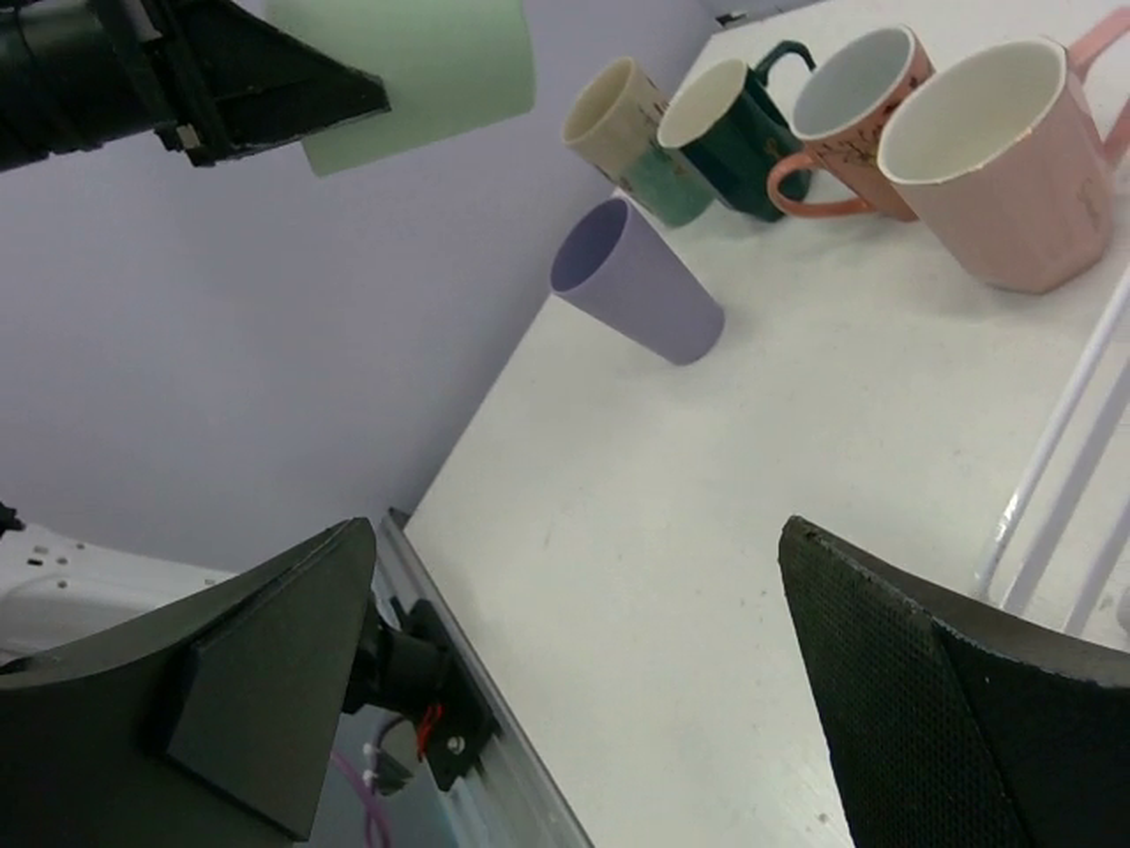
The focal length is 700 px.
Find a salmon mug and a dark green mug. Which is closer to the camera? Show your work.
Salmon mug: at (979, 128), depth ≈ 35.4 cm
Dark green mug: at (724, 122), depth ≈ 49.7 cm
Compare the depths: 35.4 < 49.7
Closer: salmon mug
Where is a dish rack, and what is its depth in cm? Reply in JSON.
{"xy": [1053, 569], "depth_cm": 31.0}
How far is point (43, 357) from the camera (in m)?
0.65
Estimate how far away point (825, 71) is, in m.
0.44
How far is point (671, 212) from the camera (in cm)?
66.2
